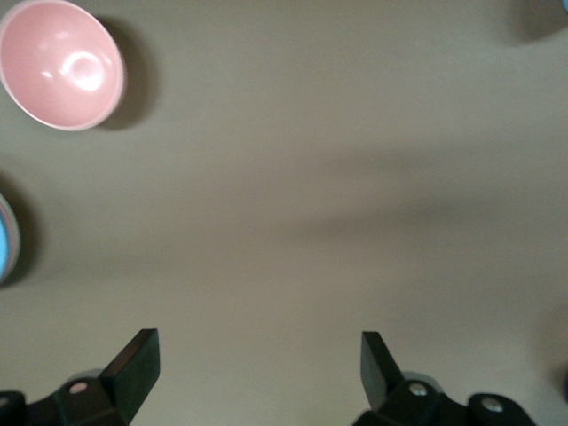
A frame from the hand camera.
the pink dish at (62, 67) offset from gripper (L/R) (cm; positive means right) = -26
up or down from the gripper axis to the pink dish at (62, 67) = up
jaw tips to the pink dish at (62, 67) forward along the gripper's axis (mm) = 280
